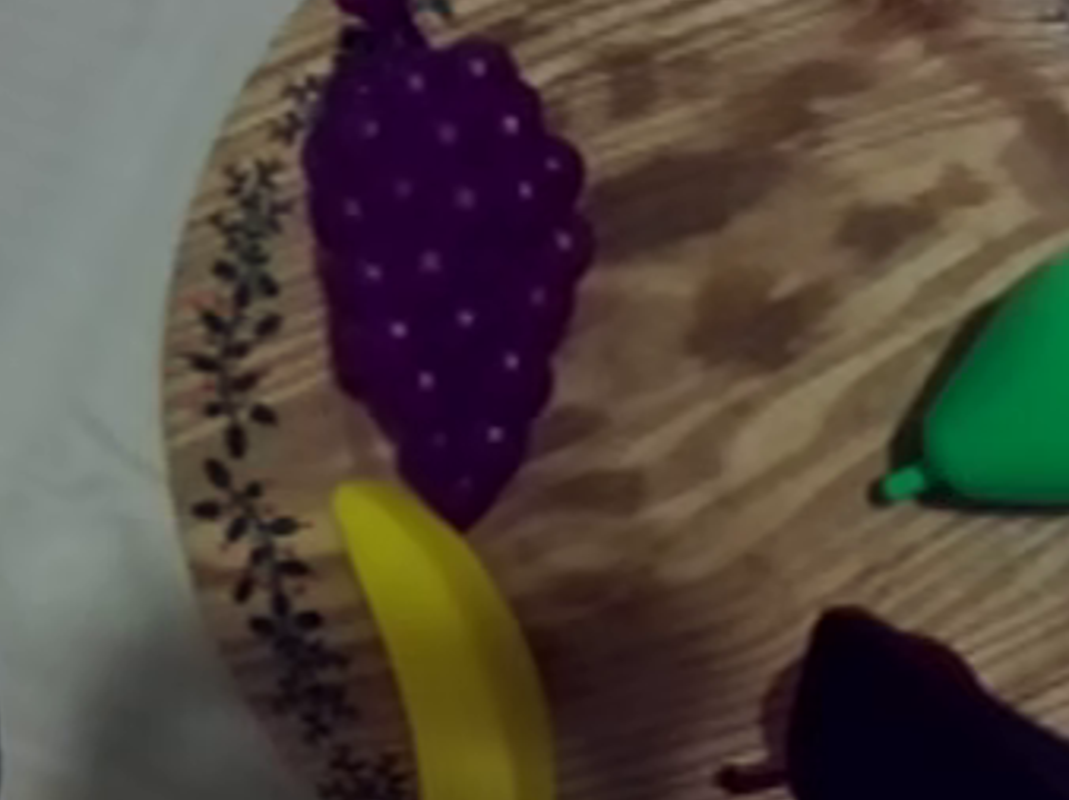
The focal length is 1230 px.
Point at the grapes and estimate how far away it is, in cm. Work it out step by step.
Pixel: (450, 238)
Edge pixels: (423, 32), (491, 505)
Size in the image = √((491 - 423)² + (505 - 32)²) = 478 px
Real size ≈ 11.9 cm
Depth = focal length × real size / size in the image = 1230 × 11.9 / 478 = 30.6 cm
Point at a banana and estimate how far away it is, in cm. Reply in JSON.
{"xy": [450, 716], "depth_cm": 28.4}
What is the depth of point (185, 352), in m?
0.339
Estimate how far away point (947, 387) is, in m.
0.278
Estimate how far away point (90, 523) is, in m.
0.354
